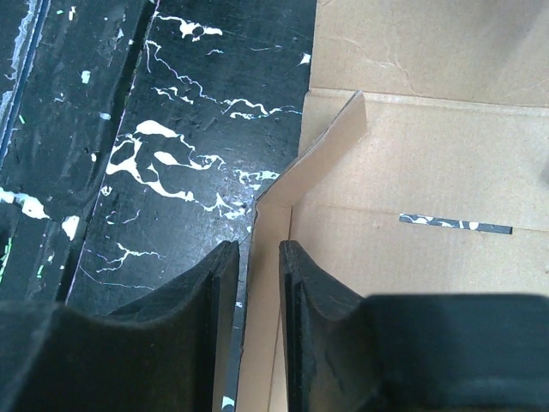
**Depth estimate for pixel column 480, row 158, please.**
That's 0.18 metres.

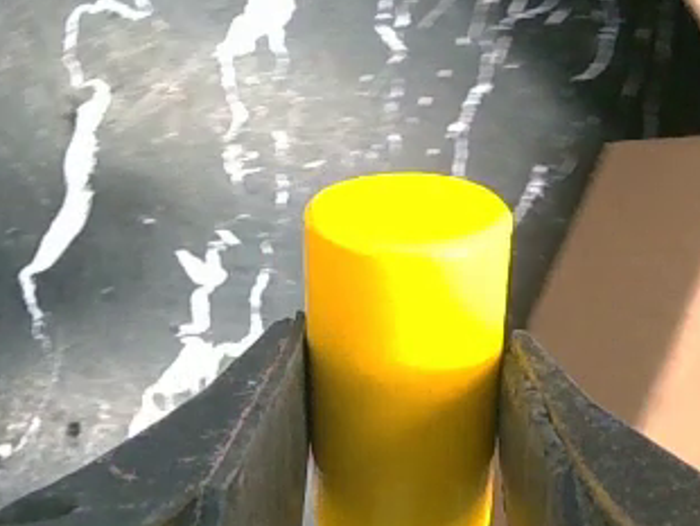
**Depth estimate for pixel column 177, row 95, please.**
That's 0.23 metres.

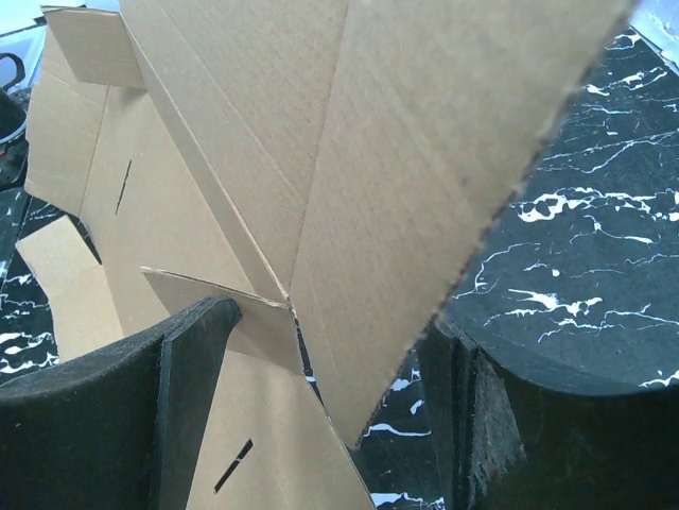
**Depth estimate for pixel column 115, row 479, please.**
That's 0.08 metres.

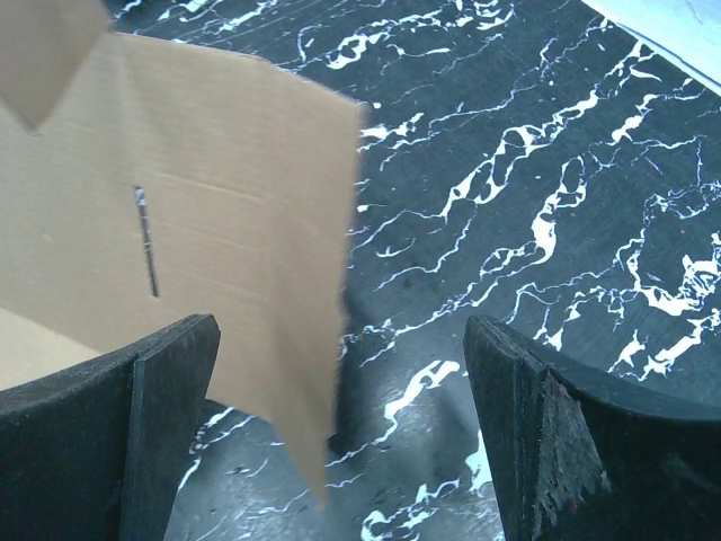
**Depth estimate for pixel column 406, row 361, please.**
That's 0.27 metres.

